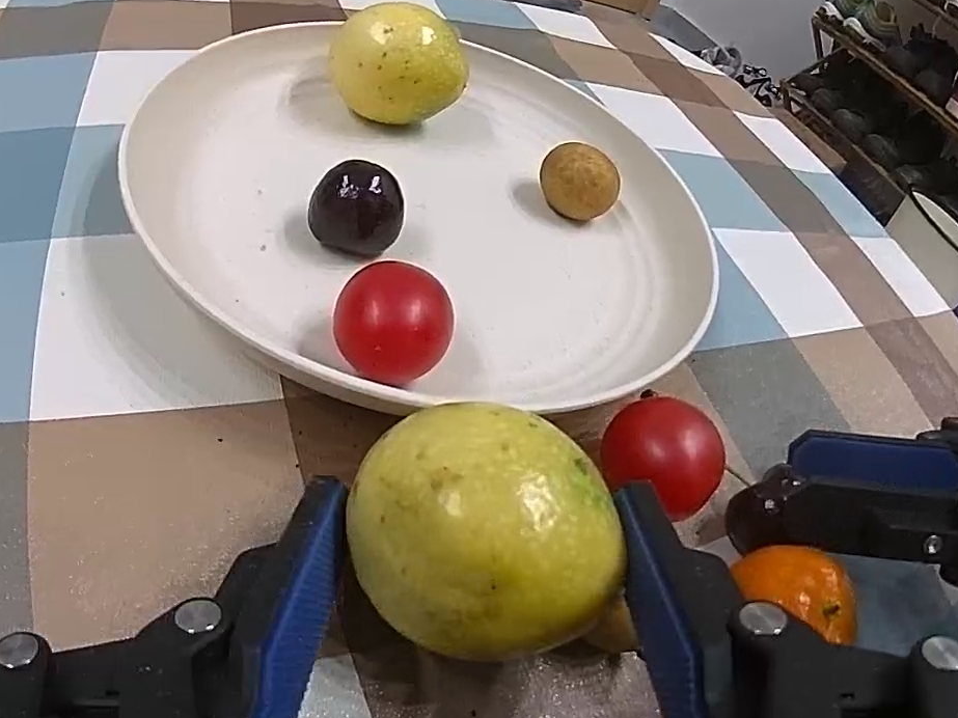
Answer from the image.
In cm, what is the displacement from the camera's optical center to the dark cherry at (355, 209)? Use the axes x right, y down, z forward.
Answer:
(-3.4, -3.3, 17.2)
